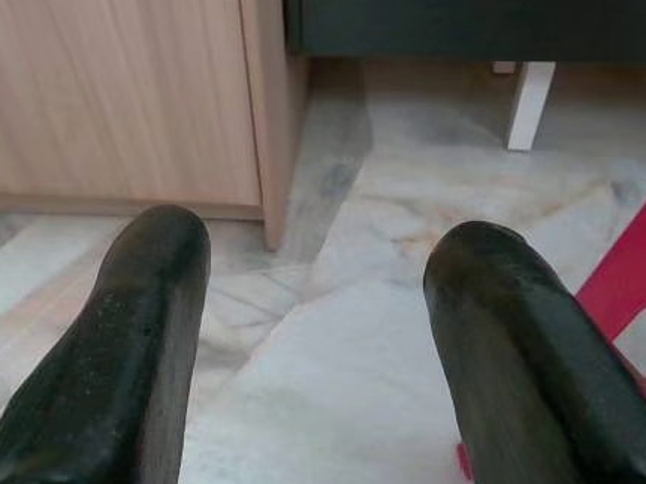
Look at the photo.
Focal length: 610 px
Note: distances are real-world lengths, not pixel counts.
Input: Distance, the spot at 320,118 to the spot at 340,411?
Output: ~56.9 centimeters
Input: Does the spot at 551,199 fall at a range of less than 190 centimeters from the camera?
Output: yes
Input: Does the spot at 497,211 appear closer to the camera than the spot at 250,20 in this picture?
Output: no
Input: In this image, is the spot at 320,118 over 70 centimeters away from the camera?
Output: yes
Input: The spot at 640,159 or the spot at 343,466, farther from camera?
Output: the spot at 640,159
